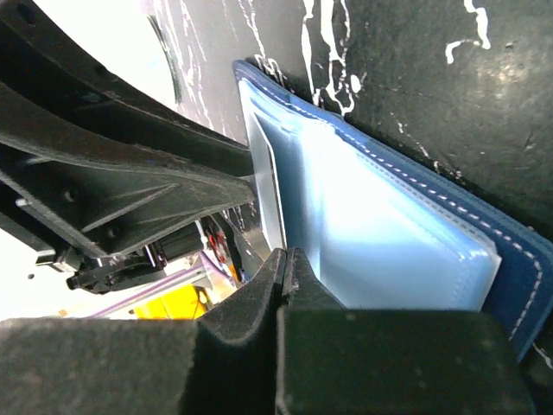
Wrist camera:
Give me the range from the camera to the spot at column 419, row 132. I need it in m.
Its depth is about 0.089 m.
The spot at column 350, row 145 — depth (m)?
Approximately 0.107 m.
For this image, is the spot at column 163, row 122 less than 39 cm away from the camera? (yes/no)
Yes
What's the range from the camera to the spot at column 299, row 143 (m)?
Looks like 0.135 m.
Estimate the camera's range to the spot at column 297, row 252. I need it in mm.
The spot at column 297, row 252 sits about 137 mm away.
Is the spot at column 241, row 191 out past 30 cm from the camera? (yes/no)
No
